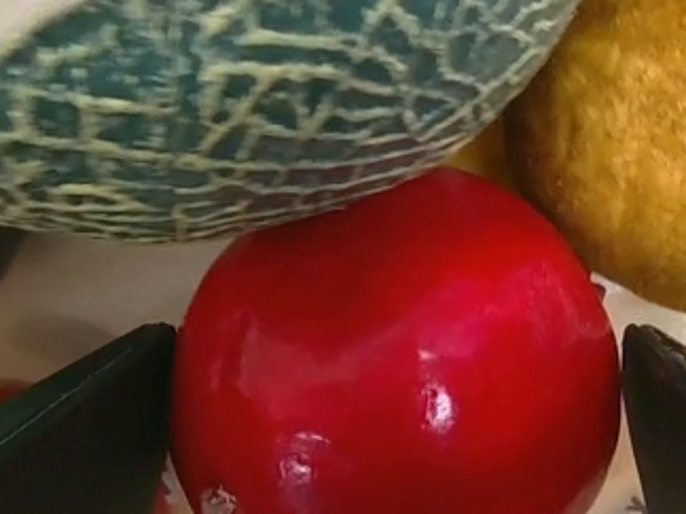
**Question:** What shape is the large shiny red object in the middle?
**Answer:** Round, like a ball

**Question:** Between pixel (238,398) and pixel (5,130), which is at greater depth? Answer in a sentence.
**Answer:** The farther one is pixel (238,398).

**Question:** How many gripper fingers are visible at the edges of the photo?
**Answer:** Two

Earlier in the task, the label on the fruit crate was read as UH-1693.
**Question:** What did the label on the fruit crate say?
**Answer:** UH-1693

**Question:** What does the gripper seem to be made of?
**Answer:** It seems to be made of black plastic or rubber.

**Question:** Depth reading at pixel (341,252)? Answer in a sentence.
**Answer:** That's 4.7 inches.

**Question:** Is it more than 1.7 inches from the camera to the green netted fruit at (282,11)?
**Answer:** yes

